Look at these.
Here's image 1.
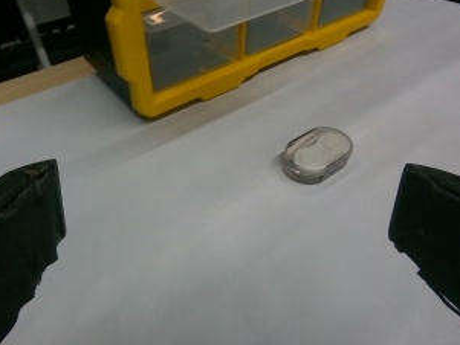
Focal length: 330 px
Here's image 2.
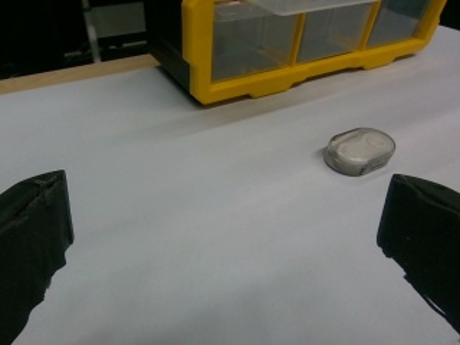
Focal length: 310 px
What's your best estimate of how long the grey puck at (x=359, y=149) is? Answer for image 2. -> 2.6 inches
